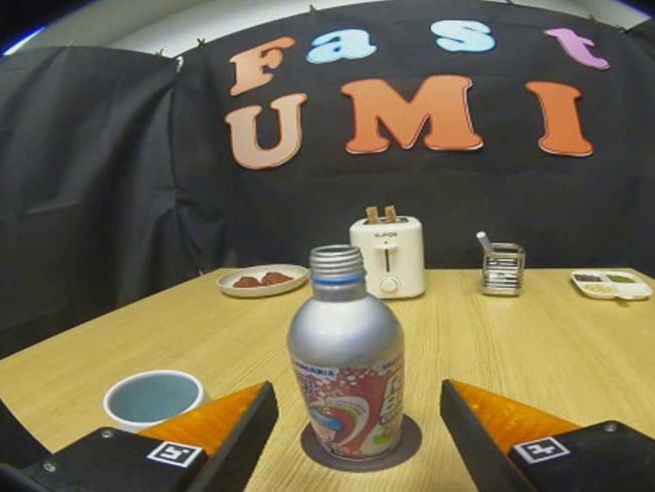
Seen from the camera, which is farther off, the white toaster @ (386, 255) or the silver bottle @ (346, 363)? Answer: white toaster
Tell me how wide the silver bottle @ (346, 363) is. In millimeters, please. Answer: 67
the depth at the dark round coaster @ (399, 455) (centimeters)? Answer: 21.6
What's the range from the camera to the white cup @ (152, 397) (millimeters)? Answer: 186
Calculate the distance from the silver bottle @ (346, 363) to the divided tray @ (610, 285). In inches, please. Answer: 25.1
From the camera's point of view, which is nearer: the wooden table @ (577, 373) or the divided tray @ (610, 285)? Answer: wooden table
